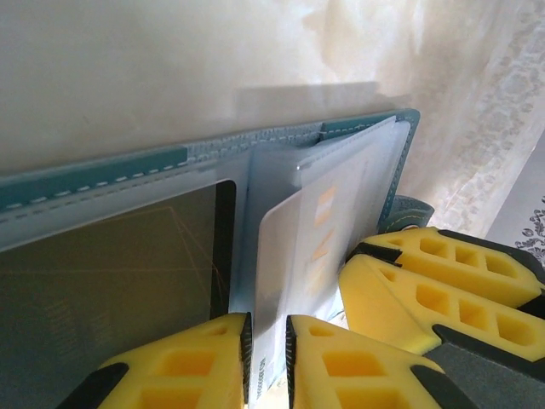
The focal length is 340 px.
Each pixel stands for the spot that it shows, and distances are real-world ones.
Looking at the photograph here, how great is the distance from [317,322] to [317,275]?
0.086 ft

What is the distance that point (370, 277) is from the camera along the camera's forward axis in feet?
0.38

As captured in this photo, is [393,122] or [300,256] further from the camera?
[393,122]

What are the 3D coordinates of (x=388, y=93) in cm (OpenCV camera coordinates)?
(4.3, -4.0, 11.7)

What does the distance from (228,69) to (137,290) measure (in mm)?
50

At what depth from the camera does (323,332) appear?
0.08 m

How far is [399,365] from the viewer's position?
63 mm

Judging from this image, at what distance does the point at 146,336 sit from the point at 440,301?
0.09 metres

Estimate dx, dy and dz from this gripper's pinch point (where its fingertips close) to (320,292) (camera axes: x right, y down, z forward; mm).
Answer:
(18, -4, 26)

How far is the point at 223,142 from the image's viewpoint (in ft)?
0.23

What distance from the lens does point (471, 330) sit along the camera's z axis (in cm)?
9.6

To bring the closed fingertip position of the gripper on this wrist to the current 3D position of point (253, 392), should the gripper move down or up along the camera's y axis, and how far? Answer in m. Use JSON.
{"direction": "down", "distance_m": 0.024}

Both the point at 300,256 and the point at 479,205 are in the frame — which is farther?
the point at 479,205

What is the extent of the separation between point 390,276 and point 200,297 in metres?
0.07

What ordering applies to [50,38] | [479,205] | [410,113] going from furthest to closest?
[479,205], [410,113], [50,38]

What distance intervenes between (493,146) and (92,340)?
1.024 ft

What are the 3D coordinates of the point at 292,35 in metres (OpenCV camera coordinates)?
(0.006, -0.039, 0.075)

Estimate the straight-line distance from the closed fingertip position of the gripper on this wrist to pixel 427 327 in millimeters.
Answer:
45

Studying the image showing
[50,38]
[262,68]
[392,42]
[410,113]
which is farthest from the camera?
[410,113]

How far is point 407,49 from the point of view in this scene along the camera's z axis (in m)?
0.11

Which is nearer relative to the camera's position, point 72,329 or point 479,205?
point 72,329

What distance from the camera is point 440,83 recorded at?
14.3cm

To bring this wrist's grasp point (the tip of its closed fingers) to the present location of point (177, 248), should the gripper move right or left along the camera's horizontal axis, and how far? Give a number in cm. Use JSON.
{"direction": "left", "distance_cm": 2.1}

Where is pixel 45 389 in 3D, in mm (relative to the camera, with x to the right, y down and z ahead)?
(-44, 36, 66)

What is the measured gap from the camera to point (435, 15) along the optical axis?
0.12m

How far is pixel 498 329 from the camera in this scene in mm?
101

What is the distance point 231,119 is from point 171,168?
20 mm
